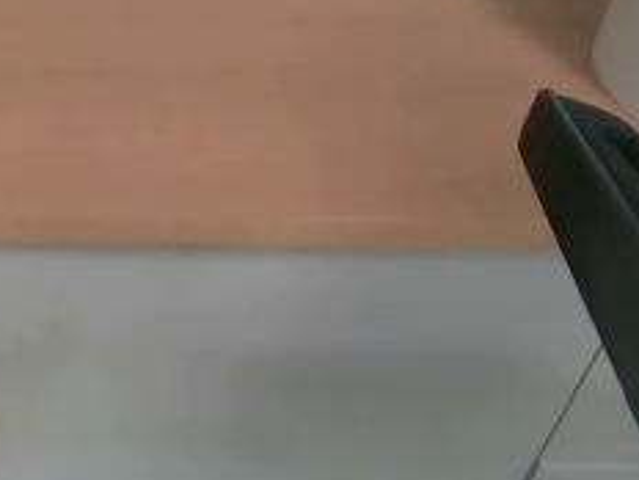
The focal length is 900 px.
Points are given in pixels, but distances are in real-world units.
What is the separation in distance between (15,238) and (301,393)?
0.214 metres

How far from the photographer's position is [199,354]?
503mm

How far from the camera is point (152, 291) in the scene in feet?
1.484

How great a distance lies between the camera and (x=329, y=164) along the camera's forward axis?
447 mm

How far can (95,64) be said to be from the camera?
47.8cm

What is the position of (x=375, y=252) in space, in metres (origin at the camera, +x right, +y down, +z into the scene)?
(0.024, 0.005, 0.451)

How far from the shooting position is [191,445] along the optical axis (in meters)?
0.581

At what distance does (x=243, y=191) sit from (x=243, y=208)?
11 millimetres

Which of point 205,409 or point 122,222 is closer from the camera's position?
point 122,222

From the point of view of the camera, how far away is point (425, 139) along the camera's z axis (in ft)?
1.539

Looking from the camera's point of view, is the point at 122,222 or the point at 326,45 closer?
the point at 122,222

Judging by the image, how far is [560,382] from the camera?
570 millimetres

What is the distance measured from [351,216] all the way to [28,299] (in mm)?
167

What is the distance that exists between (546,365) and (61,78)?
316 millimetres

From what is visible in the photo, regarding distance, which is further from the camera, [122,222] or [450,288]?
[450,288]

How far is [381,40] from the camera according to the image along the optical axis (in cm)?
53.0

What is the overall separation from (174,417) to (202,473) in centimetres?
7.6

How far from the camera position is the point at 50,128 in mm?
437

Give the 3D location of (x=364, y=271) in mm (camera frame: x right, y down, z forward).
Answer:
(19, 15, 462)

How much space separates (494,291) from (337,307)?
7.9cm

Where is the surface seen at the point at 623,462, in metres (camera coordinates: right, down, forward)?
(0.193, 0.144, 0.661)
